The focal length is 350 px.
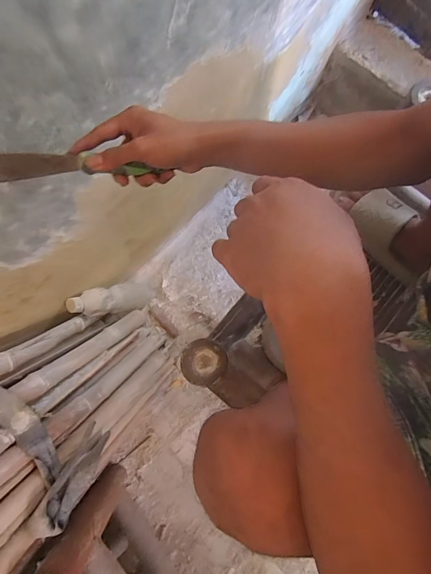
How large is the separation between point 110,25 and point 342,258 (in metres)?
0.343

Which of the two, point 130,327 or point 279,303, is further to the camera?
point 130,327

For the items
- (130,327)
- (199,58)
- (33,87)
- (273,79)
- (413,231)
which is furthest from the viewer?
(130,327)

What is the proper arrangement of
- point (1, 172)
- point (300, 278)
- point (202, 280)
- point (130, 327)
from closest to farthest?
point (300, 278) → point (1, 172) → point (130, 327) → point (202, 280)

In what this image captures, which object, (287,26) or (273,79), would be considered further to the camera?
(273,79)

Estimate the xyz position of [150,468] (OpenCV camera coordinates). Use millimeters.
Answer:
(-164, 459, 877)

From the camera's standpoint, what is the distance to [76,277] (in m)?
0.703

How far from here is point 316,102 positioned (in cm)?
99.0

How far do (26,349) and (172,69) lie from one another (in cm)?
51.7

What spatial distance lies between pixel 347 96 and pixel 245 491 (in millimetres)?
989

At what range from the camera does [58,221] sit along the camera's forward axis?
0.511 metres

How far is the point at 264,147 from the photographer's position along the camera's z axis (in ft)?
1.221

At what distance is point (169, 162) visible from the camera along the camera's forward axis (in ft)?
1.233

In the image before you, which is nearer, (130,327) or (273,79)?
(273,79)

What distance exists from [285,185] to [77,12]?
263 millimetres

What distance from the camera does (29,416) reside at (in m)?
0.547

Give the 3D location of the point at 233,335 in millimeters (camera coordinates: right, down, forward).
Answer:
(31, 83, 601)

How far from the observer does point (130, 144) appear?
36.2 centimetres

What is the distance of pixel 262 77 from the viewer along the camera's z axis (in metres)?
0.671

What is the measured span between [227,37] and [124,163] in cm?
28.0

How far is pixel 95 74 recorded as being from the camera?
1.233 feet

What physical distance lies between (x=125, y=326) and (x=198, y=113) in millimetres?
493

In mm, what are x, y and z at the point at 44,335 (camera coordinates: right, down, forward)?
(-329, 94, 670)
